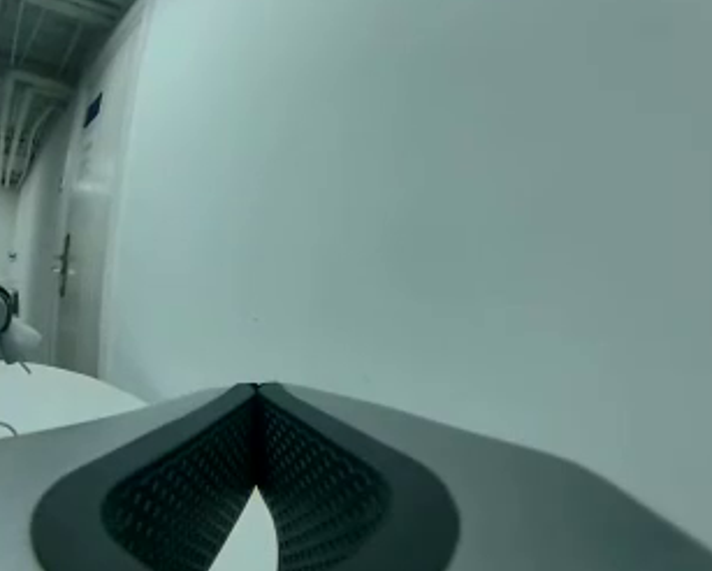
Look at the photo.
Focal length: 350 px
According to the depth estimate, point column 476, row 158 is 328 mm from the camera.
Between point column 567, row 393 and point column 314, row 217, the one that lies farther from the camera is point column 314, row 217.
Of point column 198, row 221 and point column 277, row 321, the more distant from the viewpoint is point column 198, row 221.
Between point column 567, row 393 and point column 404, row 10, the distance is 432 mm.
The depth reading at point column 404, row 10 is 352 mm.
